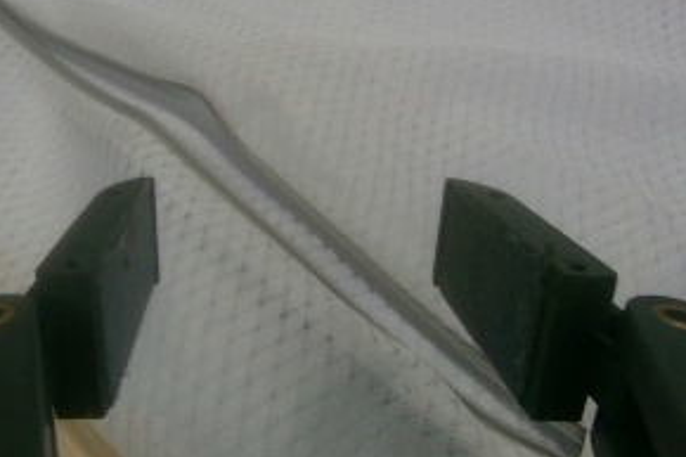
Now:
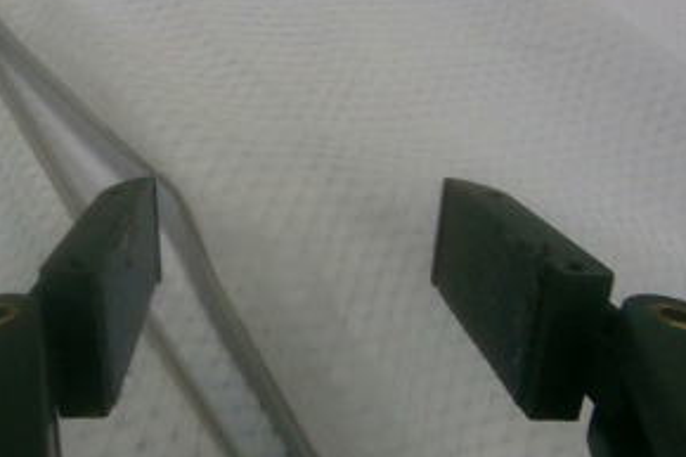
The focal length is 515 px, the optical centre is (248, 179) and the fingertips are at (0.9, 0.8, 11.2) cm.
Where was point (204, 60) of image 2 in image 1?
[201, 18]
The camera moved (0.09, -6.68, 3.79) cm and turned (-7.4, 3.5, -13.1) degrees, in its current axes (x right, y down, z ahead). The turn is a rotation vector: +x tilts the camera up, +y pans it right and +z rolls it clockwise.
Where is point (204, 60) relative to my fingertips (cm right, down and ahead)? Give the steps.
Match in image 1: (201, 18)
Lens distortion: small
Corrected for the turn = (201, 18) rotated by (7.4, -3.5, 13.1) degrees = (214, -70)
Disparity in y = -70 - 60 = -130 px
Pixels from centre = -70 - 179 = -249 px
Depth = (focal length * move down - pixels from centre * move ahead) / disparity = (515 * (-6.68) - (-249) * 3.79) / (-130) = (-3440.2 - (-943.71)) / (-130) = -2496.49 / (-130) = 19.2 cm
Right of the camera = (x - centre x) * depth / focal length = (204 - 248) * 19.2 / 515 = -1.6 cm
Down from the camera = (y - centre y) * depth / focal length = (60 - 179) * 19.2 / 515 = -4.4 cm
Offset = (right, down, depth) - fingertips = (-1.6, -4.4, 19.2) - (0.9, 0.8, 11.2) = (-2.5, -5.2, 8.0) cm
Is that point where the fingertips would close? no
